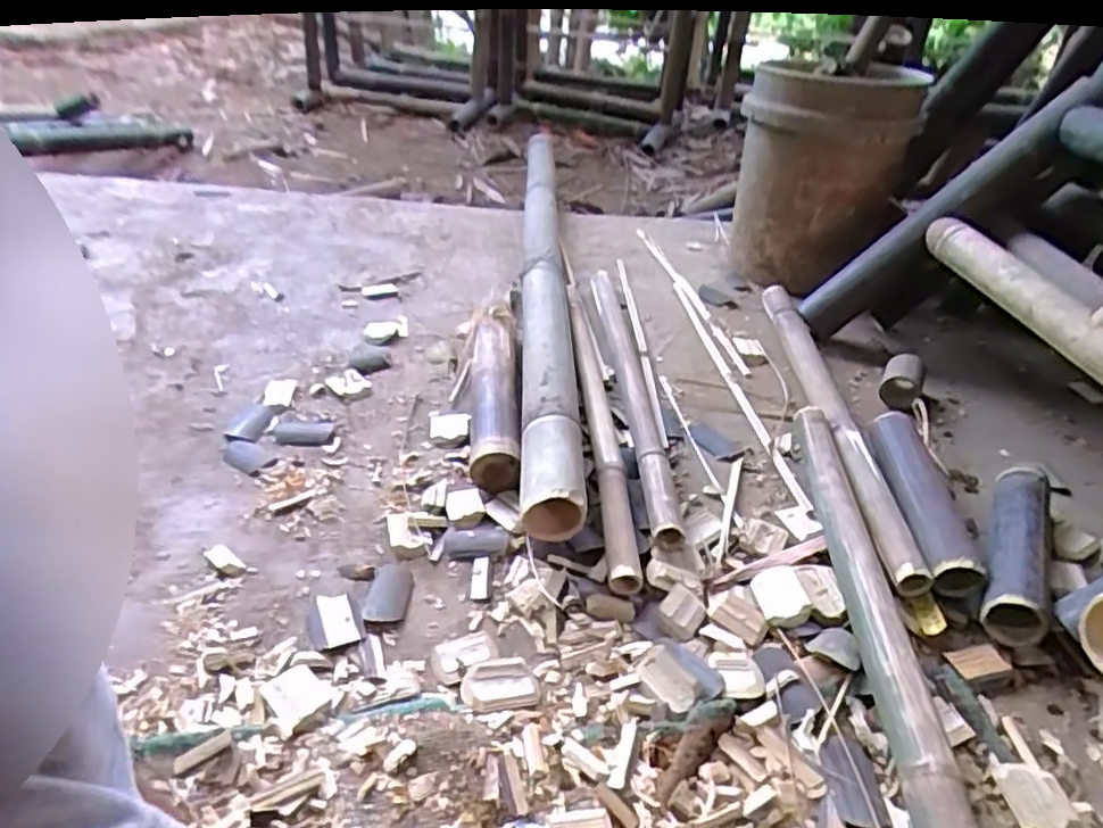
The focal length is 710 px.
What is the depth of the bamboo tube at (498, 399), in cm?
93.0
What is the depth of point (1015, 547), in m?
0.741
